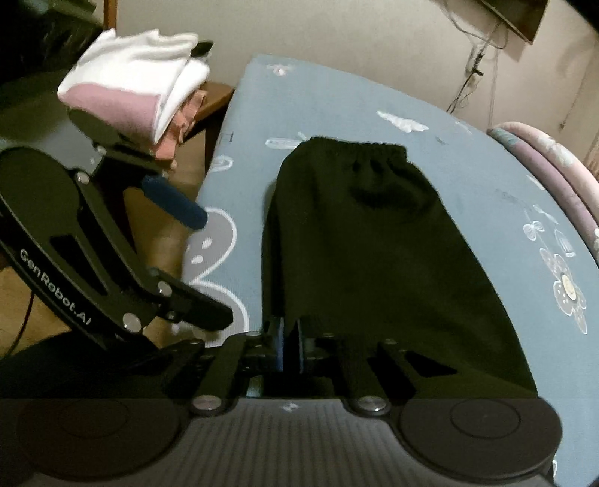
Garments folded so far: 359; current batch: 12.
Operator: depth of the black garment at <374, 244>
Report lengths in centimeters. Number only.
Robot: 21.2
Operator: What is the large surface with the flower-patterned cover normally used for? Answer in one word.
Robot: Sleeping
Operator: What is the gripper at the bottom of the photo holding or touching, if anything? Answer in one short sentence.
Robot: The gripper at the bottom is touching the lower edge of the dark garment.
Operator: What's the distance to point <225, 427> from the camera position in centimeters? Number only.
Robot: 5.1
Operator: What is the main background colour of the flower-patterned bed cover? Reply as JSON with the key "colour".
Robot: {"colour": "blue"}
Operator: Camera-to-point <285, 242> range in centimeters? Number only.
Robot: 19.4
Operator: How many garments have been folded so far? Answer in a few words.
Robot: 359 garments
